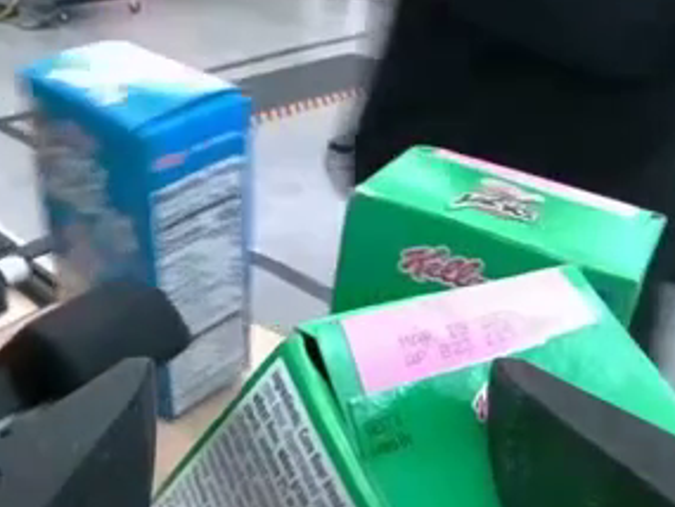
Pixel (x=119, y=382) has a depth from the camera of 93 mm.
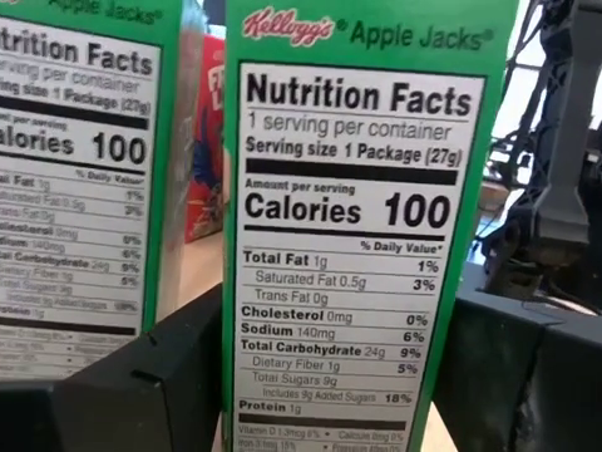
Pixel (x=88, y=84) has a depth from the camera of 79 mm.
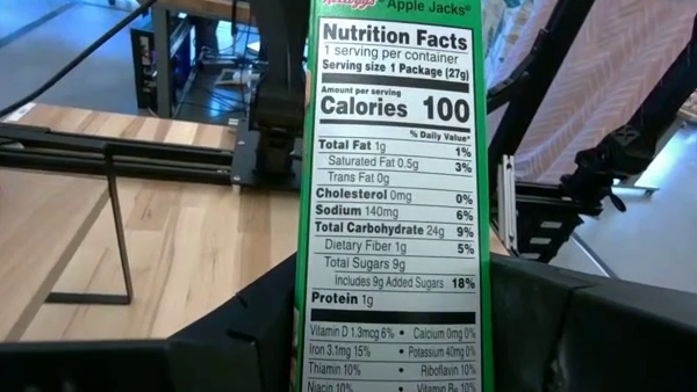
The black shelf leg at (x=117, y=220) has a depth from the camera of 311 mm.
